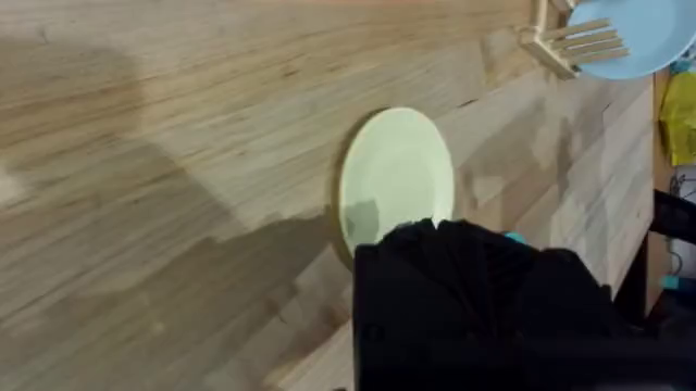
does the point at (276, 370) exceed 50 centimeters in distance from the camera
No
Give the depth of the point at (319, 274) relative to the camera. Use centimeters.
Looks like 22.2 centimeters.
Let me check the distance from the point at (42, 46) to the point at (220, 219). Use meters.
About 0.089 meters apart.
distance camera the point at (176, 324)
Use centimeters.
Roughly 16.8 centimeters.
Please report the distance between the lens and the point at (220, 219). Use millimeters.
180 millimeters or so.
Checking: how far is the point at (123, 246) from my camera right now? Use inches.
Depth: 6.0 inches.
